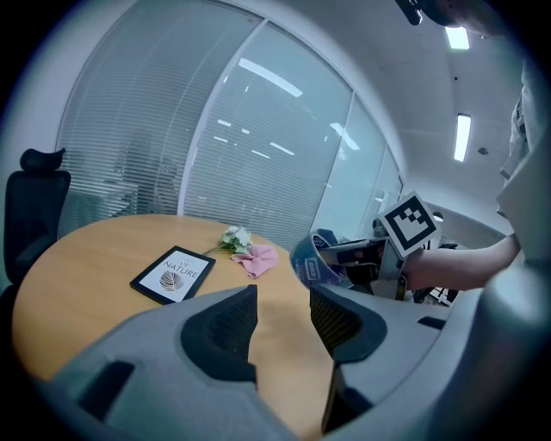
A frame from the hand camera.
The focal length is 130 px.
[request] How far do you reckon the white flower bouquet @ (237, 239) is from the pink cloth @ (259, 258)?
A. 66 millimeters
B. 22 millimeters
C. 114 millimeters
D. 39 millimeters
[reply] C. 114 millimeters
